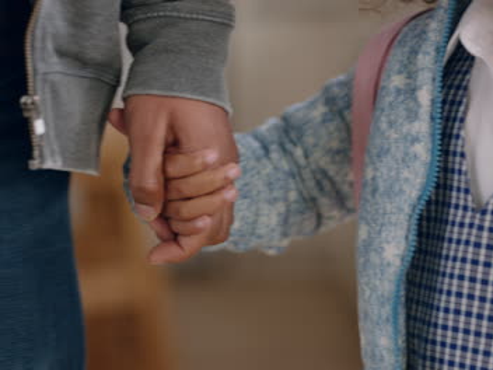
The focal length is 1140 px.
**Tell me how far into the scene point (x=196, y=124) sits, measured from the camera. In metres, please. No need to be exact. Tell me briefly.**
Roughly 1.11 m.

**how far is point (x=196, y=124) from the zipper pull seen at (x=32, y=114) in real life
In metres, please. No need to be exact. Answer in a sentence.**
I get 0.16 m.

**Where along the depth axis is the zipper pull seen at (x=32, y=114), counting from the camera (metres)? No need to be exact. Tell me briefly.**
About 1.04 m from the camera.

**Point (x=13, y=276) is how far from the camera (metres)? No need to be exact. Answer in a sentence.**
That's 1.04 m.

**What's the depth of point (x=448, y=290) in this frame (metres)? No need to be exact. Answer in a sentence.**
I'd say 1.18 m.

**What distance is point (x=137, y=34) from the camera at (metres)? No need to be exact. Answer in a sentence.**
It's roughly 1.14 m from the lens.

**Find the distance between point (x=13, y=276) and point (x=448, y=290). In metres, please. No need to be exact. Tell me briefly.**
Approximately 0.44 m.

